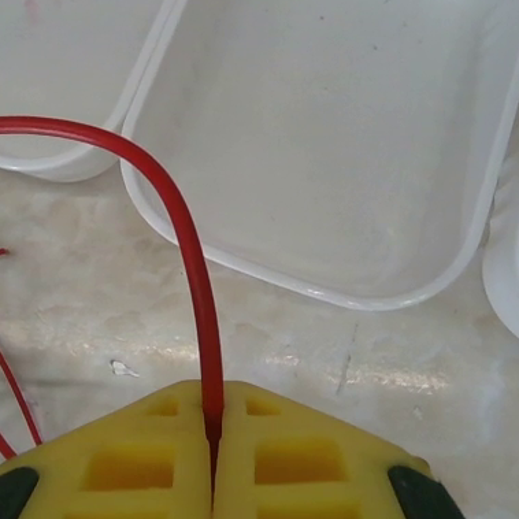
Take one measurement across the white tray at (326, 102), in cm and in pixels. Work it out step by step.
Real span ≈ 16.2 cm
Opposite edges: (170, 18), (514, 112)
Apparent span = √((514 - 170)² + (112 - 18)²) = 357 px
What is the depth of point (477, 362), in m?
0.275
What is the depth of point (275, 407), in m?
0.080
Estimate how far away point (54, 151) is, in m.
0.312
